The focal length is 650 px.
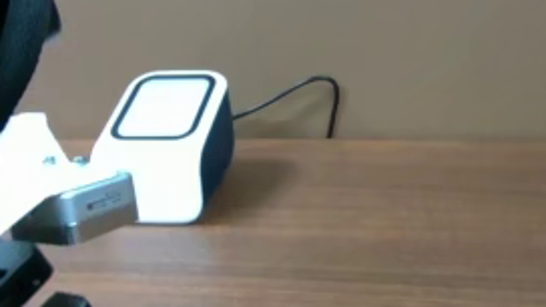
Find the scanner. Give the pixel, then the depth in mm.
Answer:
(167, 143), 519 mm

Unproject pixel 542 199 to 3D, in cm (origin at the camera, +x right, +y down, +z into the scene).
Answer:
(21.1, 3.6, 48.3)

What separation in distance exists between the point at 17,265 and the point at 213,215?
0.30 metres

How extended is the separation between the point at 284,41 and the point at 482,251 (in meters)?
0.29

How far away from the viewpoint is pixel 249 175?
58.7 centimetres

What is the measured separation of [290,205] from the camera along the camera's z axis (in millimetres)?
529

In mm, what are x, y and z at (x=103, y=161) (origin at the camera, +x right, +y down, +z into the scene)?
(-124, 6, 523)

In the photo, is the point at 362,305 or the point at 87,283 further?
the point at 87,283

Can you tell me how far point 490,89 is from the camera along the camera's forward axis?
0.58m

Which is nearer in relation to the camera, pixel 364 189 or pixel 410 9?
pixel 364 189

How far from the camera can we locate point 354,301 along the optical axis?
40.7 cm

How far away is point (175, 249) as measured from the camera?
19.41 inches

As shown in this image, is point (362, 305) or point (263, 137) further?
point (263, 137)

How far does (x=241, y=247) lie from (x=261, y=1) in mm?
243

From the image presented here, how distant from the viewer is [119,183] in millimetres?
291

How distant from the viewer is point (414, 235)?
0.46 meters

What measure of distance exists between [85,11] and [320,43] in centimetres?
22.9

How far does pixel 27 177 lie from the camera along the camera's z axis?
28.3cm
